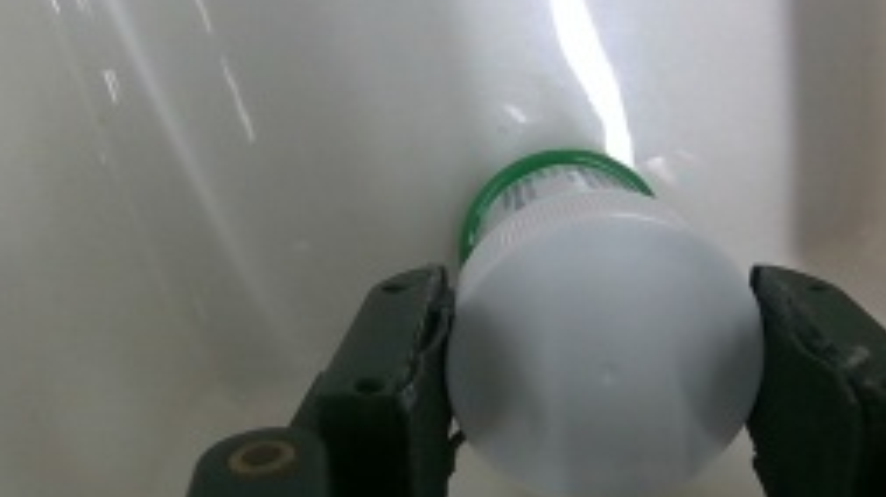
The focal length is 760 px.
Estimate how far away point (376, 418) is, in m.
0.071
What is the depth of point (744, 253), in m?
0.168
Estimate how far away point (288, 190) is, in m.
0.147
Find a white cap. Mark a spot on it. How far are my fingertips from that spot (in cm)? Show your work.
Where the fingertips would meet: at (598, 330), depth ≈ 11.2 cm
White cap: at (593, 393), depth ≈ 8.9 cm
Forward = object depth - fingertip depth = 8.9 - 11.2 = -2.3 cm
Right of the fingertips ≈ -0.2 cm
Down from the fingertips ≈ 0.6 cm
Total distance = √(forward² + right² + down²) = √((-2.3)² + (-0.2)² + 0.6²) = 2.4 cm
